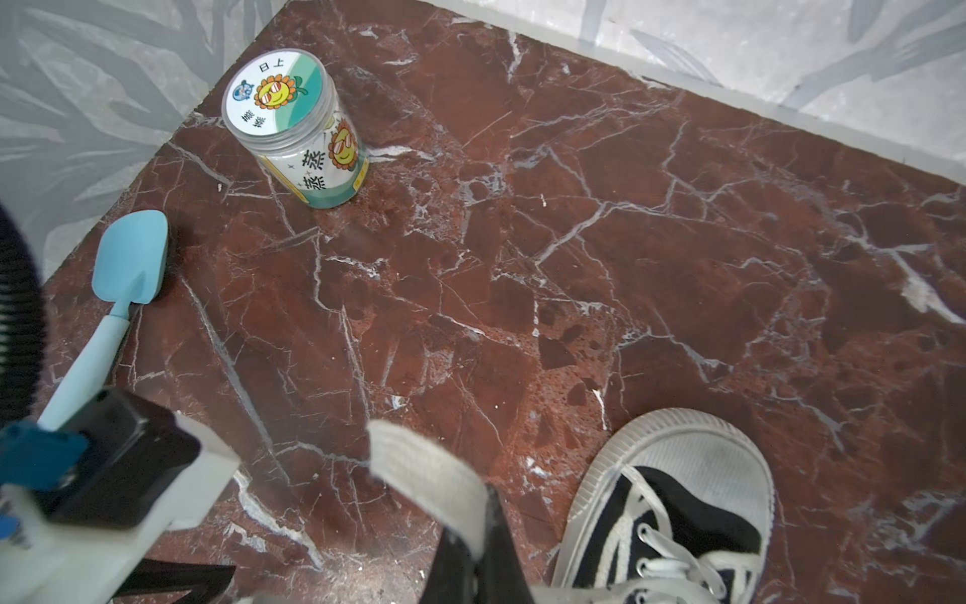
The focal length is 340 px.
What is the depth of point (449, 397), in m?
0.265
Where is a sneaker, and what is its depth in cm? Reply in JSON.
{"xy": [672, 510], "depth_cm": 20.0}
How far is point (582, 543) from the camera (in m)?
0.200
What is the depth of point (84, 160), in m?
0.369
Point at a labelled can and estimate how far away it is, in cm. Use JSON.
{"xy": [283, 111], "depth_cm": 24.9}
